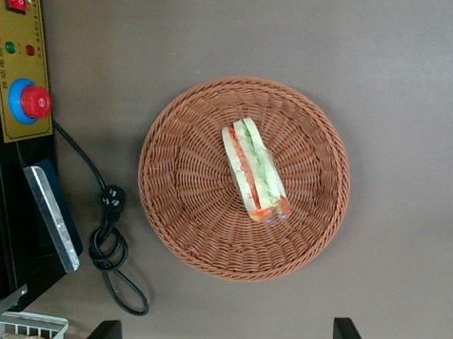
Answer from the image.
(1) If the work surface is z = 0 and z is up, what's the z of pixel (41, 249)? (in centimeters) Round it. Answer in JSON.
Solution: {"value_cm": 7}
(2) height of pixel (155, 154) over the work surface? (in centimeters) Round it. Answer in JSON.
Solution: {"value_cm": 4}
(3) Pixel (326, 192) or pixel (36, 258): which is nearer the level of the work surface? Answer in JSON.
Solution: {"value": "pixel (326, 192)"}
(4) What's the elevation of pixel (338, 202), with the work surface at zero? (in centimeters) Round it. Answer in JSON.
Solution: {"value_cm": 6}
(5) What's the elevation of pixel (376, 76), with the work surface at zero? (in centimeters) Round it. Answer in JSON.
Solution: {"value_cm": 0}
